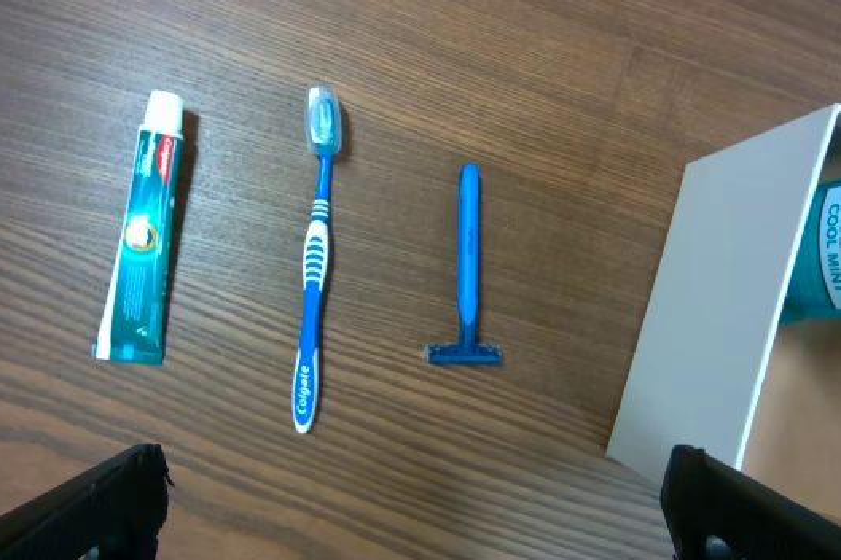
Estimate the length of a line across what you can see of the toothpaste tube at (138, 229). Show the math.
Actual size ≈ 14.3 cm
Edge pixels: (127, 362), (151, 92)
Size in pixels = √((151 − 127)² + (362 − 92)²) = 271 px
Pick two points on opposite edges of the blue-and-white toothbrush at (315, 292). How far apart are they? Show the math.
Actual size ≈ 18.6 cm
Edge pixels: (310, 429), (325, 85)
Size in pixels = √((325 − 310)² + (429 − 85)²) = 344 px
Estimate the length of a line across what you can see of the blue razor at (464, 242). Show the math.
Actual size ≈ 11.1 cm
Edge pixels: (464, 167), (464, 363)
Size in pixels = 363 − 167 = 196 px
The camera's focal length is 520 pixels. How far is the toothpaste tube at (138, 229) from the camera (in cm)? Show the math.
Depth = focal length × actual size / size in pixels = 520 × 14.3 / 271 = 27.4 cm
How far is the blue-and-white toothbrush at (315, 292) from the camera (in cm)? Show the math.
Depth = focal length × actual size / size in pixels = 520 × 18.6 / 344 = 28.1 cm
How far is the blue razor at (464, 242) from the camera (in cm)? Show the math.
Depth = focal length × actual size / size in pixels = 520 × 11.1 / 196 = 29.4 cm
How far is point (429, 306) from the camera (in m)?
0.299
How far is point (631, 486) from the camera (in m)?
0.308
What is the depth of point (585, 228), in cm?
31.0
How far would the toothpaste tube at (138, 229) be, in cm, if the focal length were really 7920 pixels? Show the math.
Depth = focal length × actual size / size in pixels = 7920 × 14.3 / 271 = 417.9 cm
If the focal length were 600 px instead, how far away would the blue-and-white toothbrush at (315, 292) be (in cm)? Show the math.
Depth = focal length × actual size / size in pixels = 600 × 18.6 / 344 = 32.4 cm
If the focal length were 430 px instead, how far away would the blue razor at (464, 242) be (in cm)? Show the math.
Depth = focal length × actual size / size in pixels = 430 × 11.1 / 196 = 24.4 cm
